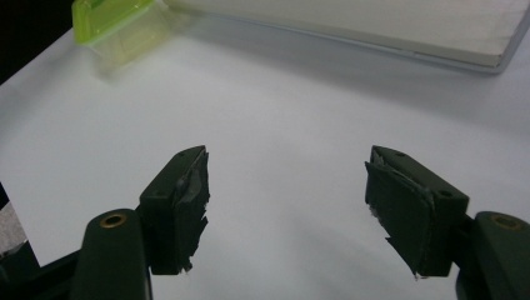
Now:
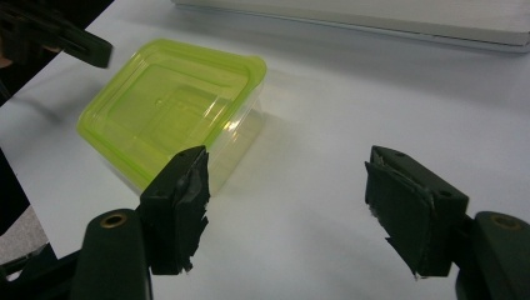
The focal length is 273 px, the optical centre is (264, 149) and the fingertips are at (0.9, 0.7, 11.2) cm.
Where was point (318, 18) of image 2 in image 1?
[306, 28]
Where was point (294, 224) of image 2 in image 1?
[284, 226]
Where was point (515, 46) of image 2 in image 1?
[487, 67]
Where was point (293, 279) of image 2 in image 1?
[283, 280]
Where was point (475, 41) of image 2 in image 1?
[452, 60]
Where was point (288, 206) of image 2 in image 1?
[278, 209]
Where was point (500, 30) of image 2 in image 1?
[474, 51]
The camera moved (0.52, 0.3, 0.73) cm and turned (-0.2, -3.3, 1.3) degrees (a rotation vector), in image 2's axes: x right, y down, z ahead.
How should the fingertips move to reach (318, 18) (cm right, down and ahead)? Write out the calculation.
Same point in image 1: (306, 28)
Lens distortion: small
Corrected for the turn = (306, 28) rotated by (0.2, 3.3, -1.3) degrees = (320, 24)
Parallax in y = 24 − 18 = 6 px, too small to triangulate
Depth ≈ 24.7 cm
Right of the camera = (x − centre x) × depth / focal length = (318 − 264) × 24.7 / 273 = 4.9 cm
Down from the camera = (y − centre y) × depth / focal length = (18 − 149) × 24.7 / 273 = -11.9 cm
Offset = (right, down, depth) − fingertips = (4.9, -11.9, 24.7) − (0.9, 0.7, 11.2) = (4.0, -12.6, 13.5) cm
Between the fingers? no
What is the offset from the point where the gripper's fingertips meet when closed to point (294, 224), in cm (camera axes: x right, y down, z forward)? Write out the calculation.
Same point in image 1: (284, 226)
Lens distortion: small
Corrected for the turn = (284, 226) rotated by (0.2, 3.3, -1.3) degrees = (302, 225)
Parallax in x = 302 − 294 = 8 px, too small to triangulate
Depth ≈ 17.3 cm
Right of the camera = (x − centre x) × depth / focal length = (294 − 264) × 17.3 / 273 = 1.9 cm
Down from the camera = (y − centre y) × depth / focal length = (224 − 149) × 17.3 / 273 = 4.8 cm
Offset = (right, down, depth) − fingertips = (1.9, 4.8, 17.3) − (0.9, 0.7, 11.2) = (1.0, 4.1, 6.1) cm
Between the fingers? no
